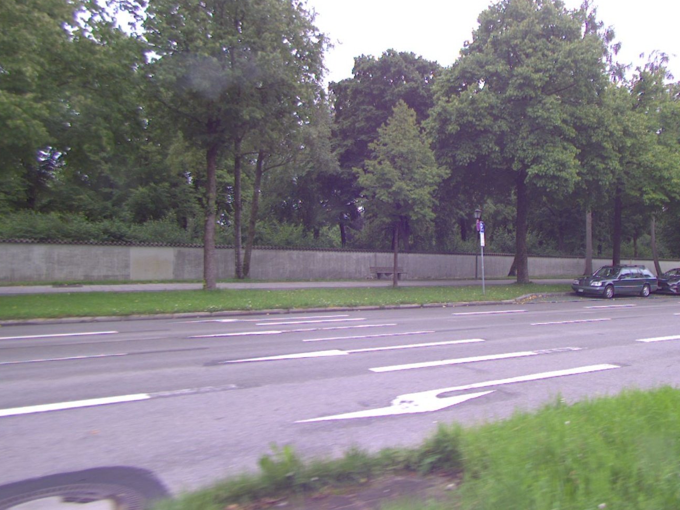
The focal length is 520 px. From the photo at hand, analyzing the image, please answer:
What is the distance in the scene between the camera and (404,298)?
1806 cm

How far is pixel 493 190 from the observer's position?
29.9 m

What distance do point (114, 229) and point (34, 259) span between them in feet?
12.1

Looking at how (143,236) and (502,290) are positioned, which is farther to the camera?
(143,236)

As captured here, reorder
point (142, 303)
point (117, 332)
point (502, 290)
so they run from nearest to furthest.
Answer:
point (117, 332)
point (142, 303)
point (502, 290)

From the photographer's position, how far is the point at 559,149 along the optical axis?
21518 mm

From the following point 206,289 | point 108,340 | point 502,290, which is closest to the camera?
point 108,340

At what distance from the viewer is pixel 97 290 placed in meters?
17.2

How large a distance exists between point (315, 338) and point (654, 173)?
2368 centimetres

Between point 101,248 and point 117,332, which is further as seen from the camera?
point 101,248

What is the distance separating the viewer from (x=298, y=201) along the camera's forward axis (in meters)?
37.6

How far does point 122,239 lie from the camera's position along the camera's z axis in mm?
27331

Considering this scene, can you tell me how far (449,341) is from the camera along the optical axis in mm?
8772

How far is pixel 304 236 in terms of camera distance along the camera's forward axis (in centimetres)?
3301

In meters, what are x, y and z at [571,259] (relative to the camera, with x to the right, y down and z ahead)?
(20.16, 0.36, 43.02)

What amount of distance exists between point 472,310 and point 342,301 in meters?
4.39

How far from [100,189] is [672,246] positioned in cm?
5732

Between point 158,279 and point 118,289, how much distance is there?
4764 millimetres

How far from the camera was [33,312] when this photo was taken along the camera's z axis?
43.6 feet

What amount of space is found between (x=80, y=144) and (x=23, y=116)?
14.3 ft

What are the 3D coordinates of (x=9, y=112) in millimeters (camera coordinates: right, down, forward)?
(-7784, -3241, 13010)

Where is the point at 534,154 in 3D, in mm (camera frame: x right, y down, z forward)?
(8444, -4184, 21652)
